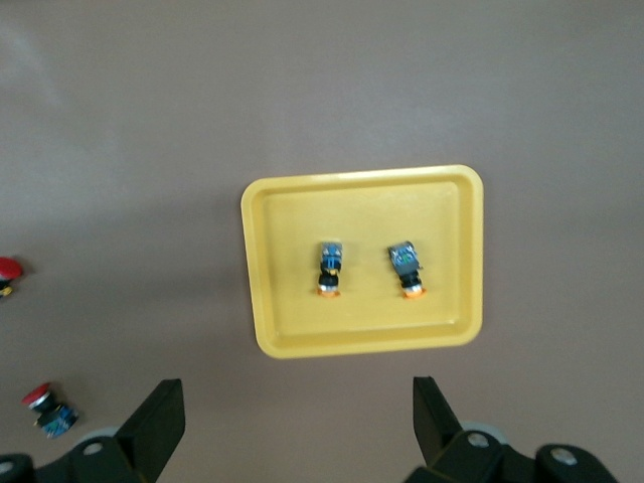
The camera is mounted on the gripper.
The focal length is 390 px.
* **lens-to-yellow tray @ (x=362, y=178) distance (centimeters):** 53.5
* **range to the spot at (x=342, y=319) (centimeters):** 59.8
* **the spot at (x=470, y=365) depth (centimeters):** 61.2
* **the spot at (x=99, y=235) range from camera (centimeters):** 57.0
